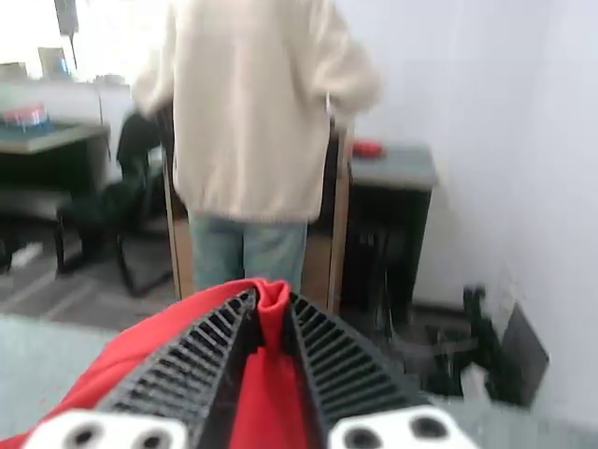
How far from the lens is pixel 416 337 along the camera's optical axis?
1762mm

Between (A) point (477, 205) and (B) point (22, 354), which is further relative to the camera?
(A) point (477, 205)

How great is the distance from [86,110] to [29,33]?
40.0 centimetres

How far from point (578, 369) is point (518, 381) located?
0.366 metres

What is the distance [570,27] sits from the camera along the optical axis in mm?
1260

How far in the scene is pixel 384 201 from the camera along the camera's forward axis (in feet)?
5.466

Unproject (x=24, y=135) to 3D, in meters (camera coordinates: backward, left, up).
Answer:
(-1.810, 1.142, 0.359)

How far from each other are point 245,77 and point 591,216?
0.950m

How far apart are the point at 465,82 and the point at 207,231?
1.113 m

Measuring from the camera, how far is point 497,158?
5.329 ft

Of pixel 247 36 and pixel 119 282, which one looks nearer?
pixel 247 36

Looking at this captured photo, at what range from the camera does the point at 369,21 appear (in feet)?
5.172

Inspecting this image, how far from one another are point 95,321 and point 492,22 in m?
1.907

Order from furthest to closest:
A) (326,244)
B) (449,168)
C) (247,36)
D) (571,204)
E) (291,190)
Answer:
1. (449,168)
2. (326,244)
3. (571,204)
4. (291,190)
5. (247,36)

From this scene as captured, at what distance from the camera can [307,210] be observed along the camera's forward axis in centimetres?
104.0

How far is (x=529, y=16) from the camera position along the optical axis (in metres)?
1.429

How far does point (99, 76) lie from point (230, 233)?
1.277 m

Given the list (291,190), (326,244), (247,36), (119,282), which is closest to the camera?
(247,36)

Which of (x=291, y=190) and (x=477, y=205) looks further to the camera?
(x=477, y=205)

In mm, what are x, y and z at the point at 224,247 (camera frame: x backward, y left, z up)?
(-1105, 180, -72)

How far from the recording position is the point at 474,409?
0.546 m

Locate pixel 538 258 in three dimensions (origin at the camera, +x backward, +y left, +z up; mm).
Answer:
(-1388, -797, -126)

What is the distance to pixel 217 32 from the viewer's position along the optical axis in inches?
33.86
